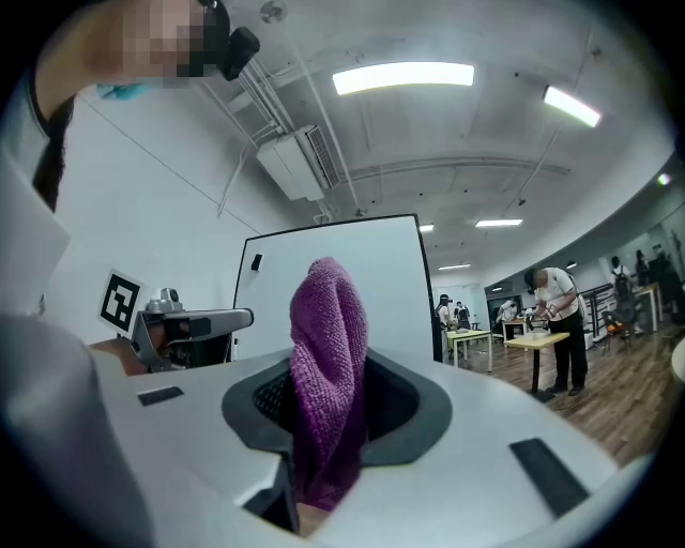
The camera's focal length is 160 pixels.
The range from the camera to the whiteboard near x=387, y=284 is 0.78 m.
The range from the camera to the surface at x=419, y=202 is 3.37 m.
The range from the camera to the surface at x=314, y=206 is 3.52 m.
The range from the camera to the surface at x=282, y=307 is 0.89 m.
The range from the camera to the surface at x=476, y=272 is 4.85 m.
The range from the camera to the surface at x=473, y=176 is 2.34 m.
From where the picture was taken, the surface at x=219, y=319 is about 0.16 m away.
From the surface at x=473, y=176 to the surface at x=282, y=307 it is 3.81 m.
